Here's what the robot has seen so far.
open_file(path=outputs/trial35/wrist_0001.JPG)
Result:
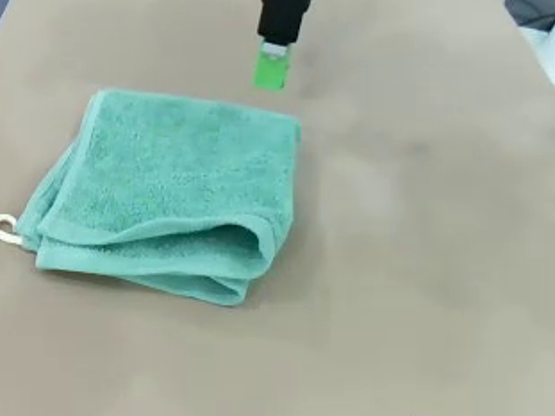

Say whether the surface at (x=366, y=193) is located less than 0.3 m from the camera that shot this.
no
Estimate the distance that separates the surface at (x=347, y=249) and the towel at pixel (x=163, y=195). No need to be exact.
approximately 0.14 m
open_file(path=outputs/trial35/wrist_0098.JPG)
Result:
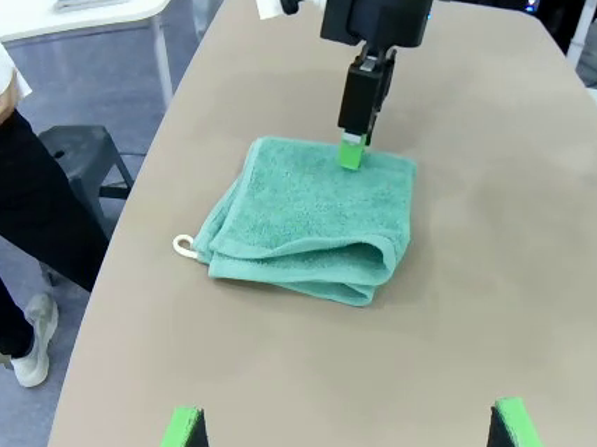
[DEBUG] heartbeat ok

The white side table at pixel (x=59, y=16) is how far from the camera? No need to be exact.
approximately 0.93 m
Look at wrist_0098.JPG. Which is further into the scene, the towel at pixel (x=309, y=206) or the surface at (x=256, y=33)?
the surface at (x=256, y=33)
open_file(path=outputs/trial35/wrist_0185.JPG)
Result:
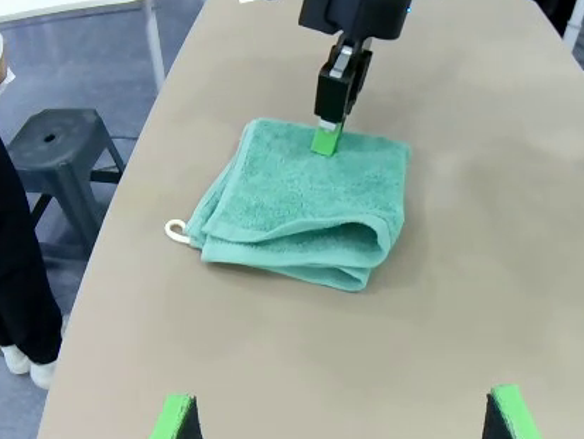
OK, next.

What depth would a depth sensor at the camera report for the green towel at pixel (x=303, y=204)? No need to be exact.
approximately 0.46 m
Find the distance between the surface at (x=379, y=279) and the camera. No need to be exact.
approximately 0.43 m
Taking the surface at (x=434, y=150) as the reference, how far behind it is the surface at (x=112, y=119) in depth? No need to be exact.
approximately 1.56 m
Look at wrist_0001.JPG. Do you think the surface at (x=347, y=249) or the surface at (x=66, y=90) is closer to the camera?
the surface at (x=347, y=249)
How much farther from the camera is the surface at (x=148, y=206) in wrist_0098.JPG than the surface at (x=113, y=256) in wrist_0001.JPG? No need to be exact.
0.08 m
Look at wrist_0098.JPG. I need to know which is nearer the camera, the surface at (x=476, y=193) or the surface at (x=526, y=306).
the surface at (x=526, y=306)
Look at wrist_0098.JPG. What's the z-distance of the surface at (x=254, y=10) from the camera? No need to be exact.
approximately 0.85 m
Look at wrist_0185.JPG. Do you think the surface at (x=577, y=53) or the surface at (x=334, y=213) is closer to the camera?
the surface at (x=334, y=213)
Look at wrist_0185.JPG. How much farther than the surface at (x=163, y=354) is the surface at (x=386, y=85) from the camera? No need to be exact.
approximately 0.24 m
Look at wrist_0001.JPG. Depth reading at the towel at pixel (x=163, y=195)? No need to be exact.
approximately 0.47 m
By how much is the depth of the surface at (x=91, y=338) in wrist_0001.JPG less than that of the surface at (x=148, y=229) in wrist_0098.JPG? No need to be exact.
0.10 m
